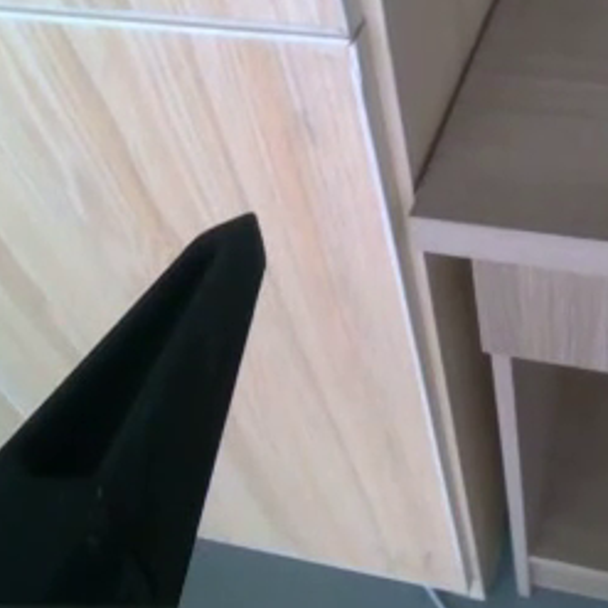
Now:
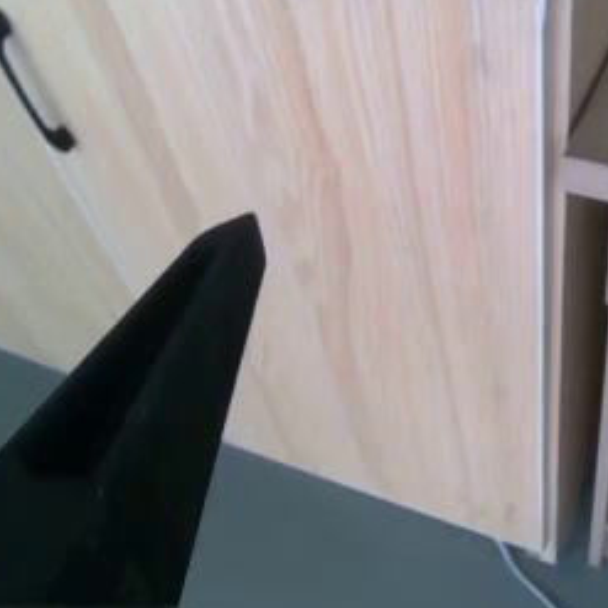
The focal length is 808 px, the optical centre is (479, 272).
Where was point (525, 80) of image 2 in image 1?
[355, 143]
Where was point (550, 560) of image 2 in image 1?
[478, 597]
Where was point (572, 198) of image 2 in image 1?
[429, 257]
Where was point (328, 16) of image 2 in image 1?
[137, 92]
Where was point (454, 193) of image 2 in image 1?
[306, 259]
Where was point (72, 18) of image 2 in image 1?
out of view
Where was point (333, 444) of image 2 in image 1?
[237, 512]
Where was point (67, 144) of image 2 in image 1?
out of view
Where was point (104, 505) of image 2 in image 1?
on the gripper
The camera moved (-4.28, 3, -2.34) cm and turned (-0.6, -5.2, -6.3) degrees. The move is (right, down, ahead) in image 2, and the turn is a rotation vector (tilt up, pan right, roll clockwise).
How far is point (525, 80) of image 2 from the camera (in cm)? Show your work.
In image 1: (355, 143)
Lens distortion: small
With the camera's turn undone = (355, 143) rotated by (0.6, 5.2, 6.3) degrees = (444, 127)
Disparity in x = 444 − 525 = -81 px
Pixels from centre = 444 − 479 = -35 px
Depth = (focal length × move right − pixels from centre × move ahead) ÷ disparity = (808 × (-4.28) − (-35) × (-2.34)) ÷ (-81) = (-3458.24 − 81.9) ÷ (-81) = -3540.14 ÷ (-81) = 43.7 cm
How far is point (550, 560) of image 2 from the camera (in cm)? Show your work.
In image 1: (478, 597)
Lens distortion: small
With the camera's turn undone = (478, 597) rotated by (0.6, 5.2, 6.3) degrees = (516, 590)
Disparity in x = 516 − 550 = -34 px
Pixels from centre = 516 − 479 = 37 px
Depth = (focal length × move right − pixels from centre × move ahead) ÷ disparity = (808 × (-4.28) − 37 × (-2.34)) ÷ (-34) = (-3458.24 − (-86.58)) ÷ (-34) = -3371.66 ÷ (-34) = 99.2 cm
